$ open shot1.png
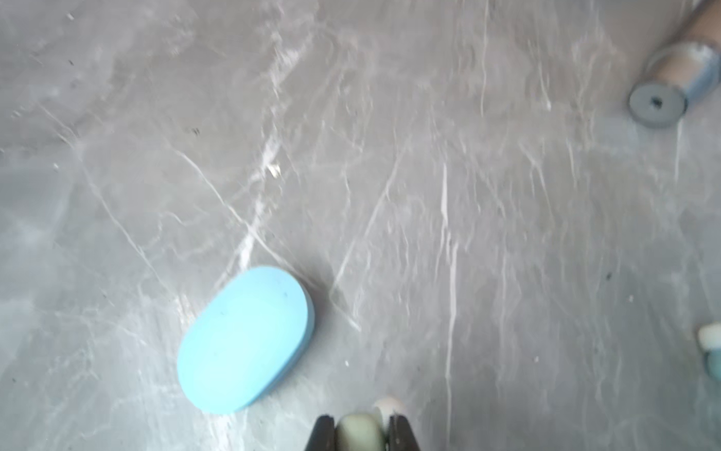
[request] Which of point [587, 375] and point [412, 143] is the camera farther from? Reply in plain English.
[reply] Of point [587, 375] and point [412, 143], the more distant from the viewpoint is point [412, 143].
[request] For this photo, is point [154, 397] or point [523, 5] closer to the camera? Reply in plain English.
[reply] Of the two, point [154, 397] and point [523, 5], the one nearest the camera is point [154, 397].
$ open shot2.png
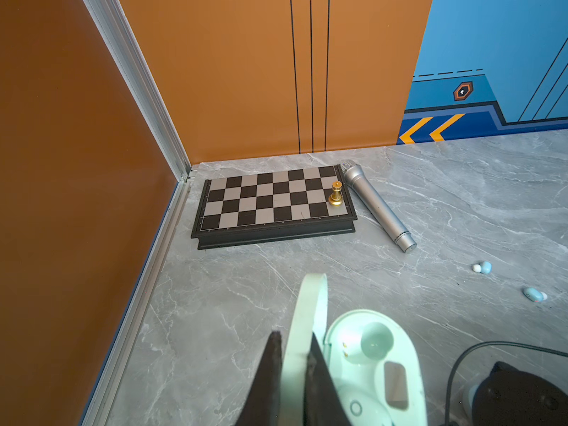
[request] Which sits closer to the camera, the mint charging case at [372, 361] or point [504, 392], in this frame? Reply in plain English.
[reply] Of the mint charging case at [372, 361] and point [504, 392], the one in front from the camera's view is the mint charging case at [372, 361].
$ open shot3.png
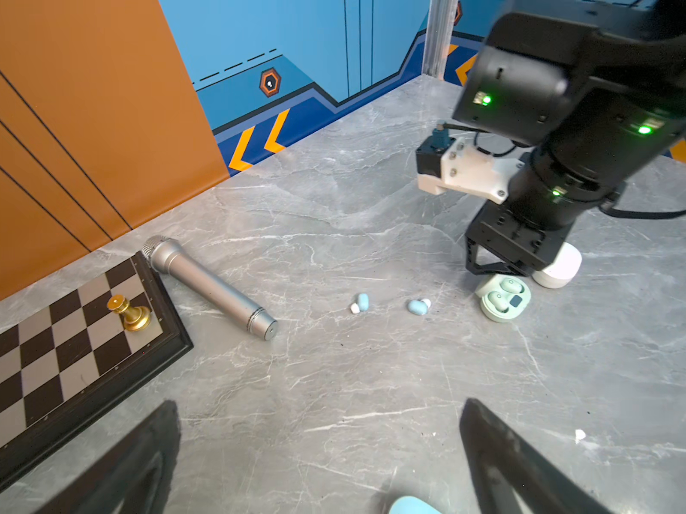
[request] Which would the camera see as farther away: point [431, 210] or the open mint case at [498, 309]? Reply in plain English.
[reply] As for point [431, 210] and the open mint case at [498, 309], the farther away is point [431, 210].
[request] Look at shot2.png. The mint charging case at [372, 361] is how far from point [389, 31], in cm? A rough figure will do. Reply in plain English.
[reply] A string stretched from point [389, 31] to the mint charging case at [372, 361] would measure 59 centimetres.
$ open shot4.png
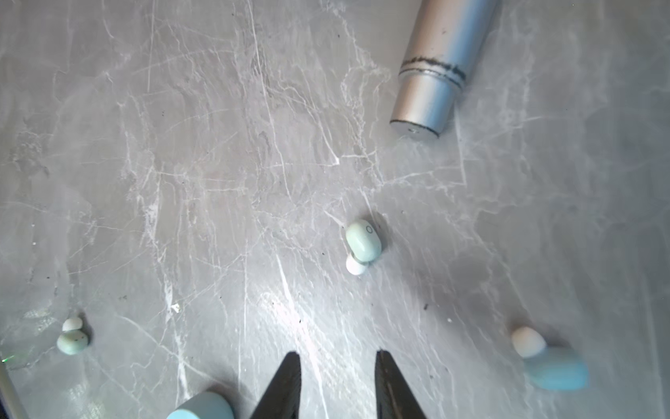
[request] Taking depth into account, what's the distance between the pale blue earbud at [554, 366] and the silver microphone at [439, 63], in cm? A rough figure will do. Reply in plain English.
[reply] The 3D distance between the pale blue earbud at [554, 366] and the silver microphone at [439, 63] comes to 13 centimetres.
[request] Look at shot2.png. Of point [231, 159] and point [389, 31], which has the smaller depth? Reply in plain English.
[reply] Point [231, 159] and point [389, 31] differ in depth, and the closer of them is point [389, 31].
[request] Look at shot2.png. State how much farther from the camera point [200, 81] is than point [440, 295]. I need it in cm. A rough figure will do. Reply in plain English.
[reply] Seen from the camera, point [200, 81] lies further off than point [440, 295] by about 17 centimetres.
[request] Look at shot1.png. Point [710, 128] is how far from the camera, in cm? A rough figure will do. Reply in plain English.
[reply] The range from the camera to point [710, 128] is 18 centimetres.
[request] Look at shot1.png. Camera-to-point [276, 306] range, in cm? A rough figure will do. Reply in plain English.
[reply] Along the camera's viewing axis, point [276, 306] is 14 centimetres out.
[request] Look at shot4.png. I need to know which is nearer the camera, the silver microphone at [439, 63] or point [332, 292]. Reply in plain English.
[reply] Of the silver microphone at [439, 63] and point [332, 292], the one in front from the camera's view is the silver microphone at [439, 63].
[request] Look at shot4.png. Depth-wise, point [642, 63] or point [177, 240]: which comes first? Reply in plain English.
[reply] Depth-wise, of point [642, 63] and point [177, 240], the nearer is point [642, 63].
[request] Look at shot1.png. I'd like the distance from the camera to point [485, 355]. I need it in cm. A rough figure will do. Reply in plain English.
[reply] Relative to the camera, point [485, 355] sits at a depth of 15 centimetres.
